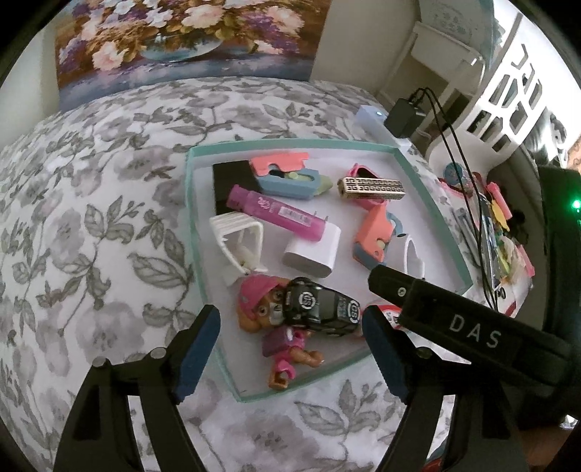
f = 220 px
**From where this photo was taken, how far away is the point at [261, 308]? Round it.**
The camera sees the point at [261, 308] at a depth of 14 cm.

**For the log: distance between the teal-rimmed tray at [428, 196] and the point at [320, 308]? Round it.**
The teal-rimmed tray at [428, 196] and the point at [320, 308] sit about 24 cm from each other.

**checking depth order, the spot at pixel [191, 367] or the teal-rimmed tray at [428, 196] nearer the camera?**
Checking the spot at pixel [191, 367] against the teal-rimmed tray at [428, 196], the one with less depth is the spot at pixel [191, 367].

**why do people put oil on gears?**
it cuts down friction and wear so they run smoothly and last longer.

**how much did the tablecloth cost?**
there's no way to tell its price from the photo.

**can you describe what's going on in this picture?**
a white tray with a pale teal rim sits on a grey and white leaf-patterned tablecloth, filled with small colorful plastic toys and bits. black gripper parts reach in from the bottom and right, over the tray. a floral picture and some white furniture show in the background.

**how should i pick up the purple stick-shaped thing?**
pinch it gently around the middle

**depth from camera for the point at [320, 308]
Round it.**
The camera sees the point at [320, 308] at a depth of 14 cm.

